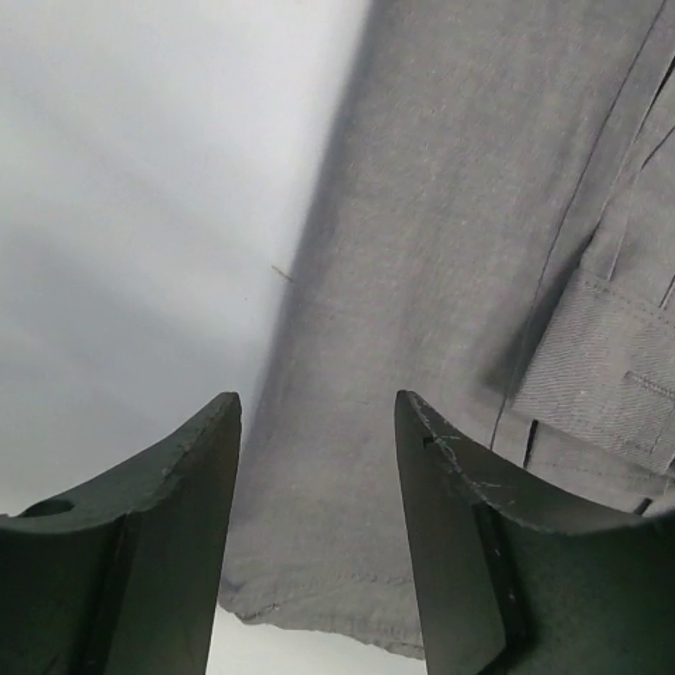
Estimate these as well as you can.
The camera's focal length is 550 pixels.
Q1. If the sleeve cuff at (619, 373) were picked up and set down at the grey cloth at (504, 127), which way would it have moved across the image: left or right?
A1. left

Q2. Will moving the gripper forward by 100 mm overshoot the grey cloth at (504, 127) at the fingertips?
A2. yes

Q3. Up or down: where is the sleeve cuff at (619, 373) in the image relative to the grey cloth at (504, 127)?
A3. down

